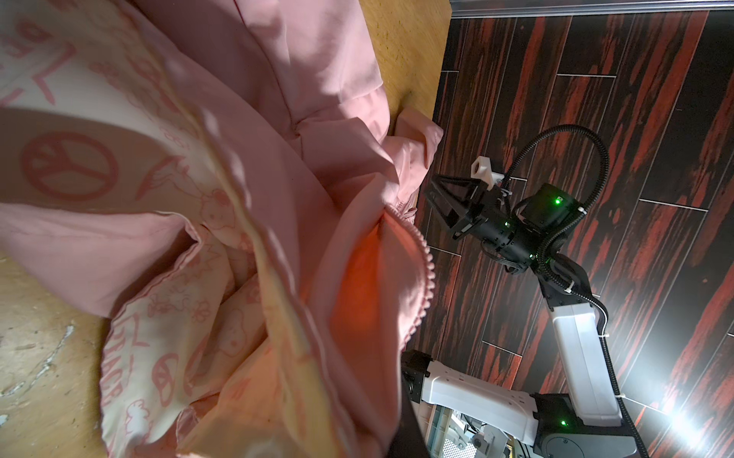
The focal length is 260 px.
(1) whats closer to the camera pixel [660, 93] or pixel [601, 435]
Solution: Pixel [601, 435]
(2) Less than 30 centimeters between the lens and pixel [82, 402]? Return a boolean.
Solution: True
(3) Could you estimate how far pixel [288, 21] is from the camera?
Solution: Around 17.6 centimeters
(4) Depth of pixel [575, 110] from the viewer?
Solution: Around 59.0 centimeters
